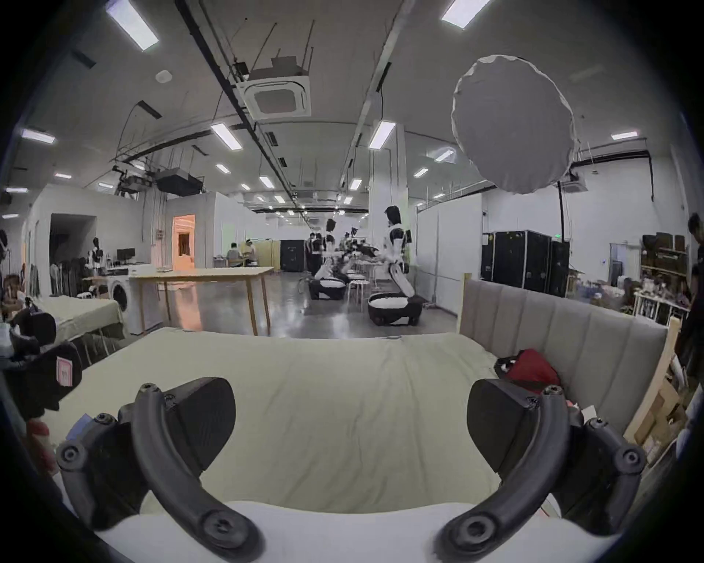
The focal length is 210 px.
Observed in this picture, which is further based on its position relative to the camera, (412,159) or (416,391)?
(412,159)

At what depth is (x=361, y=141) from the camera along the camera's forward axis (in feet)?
20.284

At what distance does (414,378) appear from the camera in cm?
73.2

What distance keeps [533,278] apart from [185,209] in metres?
10.035

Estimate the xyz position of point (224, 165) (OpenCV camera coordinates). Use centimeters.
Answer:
(-532.3, -484.0, 671.6)

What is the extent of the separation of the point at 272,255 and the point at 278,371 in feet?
24.513

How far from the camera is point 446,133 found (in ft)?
17.534

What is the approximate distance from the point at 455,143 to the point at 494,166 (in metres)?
7.108

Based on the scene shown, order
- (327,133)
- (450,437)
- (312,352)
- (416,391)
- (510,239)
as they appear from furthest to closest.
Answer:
(327,133)
(510,239)
(312,352)
(416,391)
(450,437)

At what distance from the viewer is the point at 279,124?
515.2 centimetres

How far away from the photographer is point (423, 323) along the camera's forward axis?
268.0 cm

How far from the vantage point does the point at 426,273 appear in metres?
3.653

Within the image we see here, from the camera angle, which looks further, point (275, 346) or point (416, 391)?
point (275, 346)

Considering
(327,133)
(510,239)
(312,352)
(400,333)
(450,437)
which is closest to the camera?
(450,437)

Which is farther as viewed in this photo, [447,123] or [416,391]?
[447,123]

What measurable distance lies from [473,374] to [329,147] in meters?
8.309

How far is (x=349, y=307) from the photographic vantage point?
3.495 metres

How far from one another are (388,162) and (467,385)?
642.5cm

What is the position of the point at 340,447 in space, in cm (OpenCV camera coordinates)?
(-2.9, 41.7, 41.5)

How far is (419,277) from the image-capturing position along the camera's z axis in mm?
3963

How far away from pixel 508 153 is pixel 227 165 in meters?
9.445

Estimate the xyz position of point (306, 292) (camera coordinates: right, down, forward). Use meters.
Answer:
(-1.041, 0.241, 4.686)

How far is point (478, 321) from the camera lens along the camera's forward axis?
97.9cm
